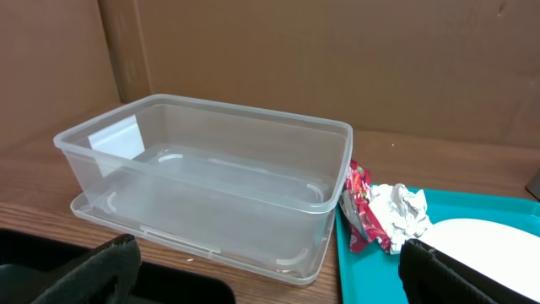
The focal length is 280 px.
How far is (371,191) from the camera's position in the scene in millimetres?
352

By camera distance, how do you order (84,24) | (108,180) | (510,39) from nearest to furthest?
(108,180) < (510,39) < (84,24)

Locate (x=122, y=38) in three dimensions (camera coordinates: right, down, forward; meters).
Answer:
(-0.351, -0.271, 0.642)

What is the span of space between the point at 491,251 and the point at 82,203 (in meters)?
0.501

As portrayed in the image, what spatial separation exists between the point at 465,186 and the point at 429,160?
78 mm

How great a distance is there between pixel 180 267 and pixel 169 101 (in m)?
0.265

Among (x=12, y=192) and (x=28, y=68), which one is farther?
(x=28, y=68)

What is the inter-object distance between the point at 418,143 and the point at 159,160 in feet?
1.615

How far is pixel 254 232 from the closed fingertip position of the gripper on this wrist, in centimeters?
20.9

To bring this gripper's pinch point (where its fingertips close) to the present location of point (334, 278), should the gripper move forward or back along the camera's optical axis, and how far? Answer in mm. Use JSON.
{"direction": "forward", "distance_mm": 185}

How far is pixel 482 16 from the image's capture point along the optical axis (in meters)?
0.468

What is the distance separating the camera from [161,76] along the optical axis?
0.665 m

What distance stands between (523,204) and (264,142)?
374mm

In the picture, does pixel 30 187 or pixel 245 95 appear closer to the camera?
pixel 30 187

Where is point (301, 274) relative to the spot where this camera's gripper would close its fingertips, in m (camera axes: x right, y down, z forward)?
(0.033, 0.092, 0.189)

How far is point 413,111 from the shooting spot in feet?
1.862

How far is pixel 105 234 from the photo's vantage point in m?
0.325

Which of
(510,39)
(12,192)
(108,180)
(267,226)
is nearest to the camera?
(267,226)

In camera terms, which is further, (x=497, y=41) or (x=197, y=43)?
(x=197, y=43)

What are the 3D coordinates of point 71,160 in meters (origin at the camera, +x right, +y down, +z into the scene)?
(-0.233, 0.008, 0.316)

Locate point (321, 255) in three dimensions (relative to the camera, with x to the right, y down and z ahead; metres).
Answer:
(0.055, 0.113, 0.302)

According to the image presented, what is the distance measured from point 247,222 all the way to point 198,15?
0.479 meters

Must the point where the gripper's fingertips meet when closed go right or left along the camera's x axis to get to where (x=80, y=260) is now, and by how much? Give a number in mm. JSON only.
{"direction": "left", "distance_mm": 49}

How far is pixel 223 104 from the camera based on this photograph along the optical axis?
1.426 feet

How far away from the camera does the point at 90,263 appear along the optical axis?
0.071 m

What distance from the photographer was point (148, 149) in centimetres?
46.5

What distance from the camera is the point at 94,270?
72 mm
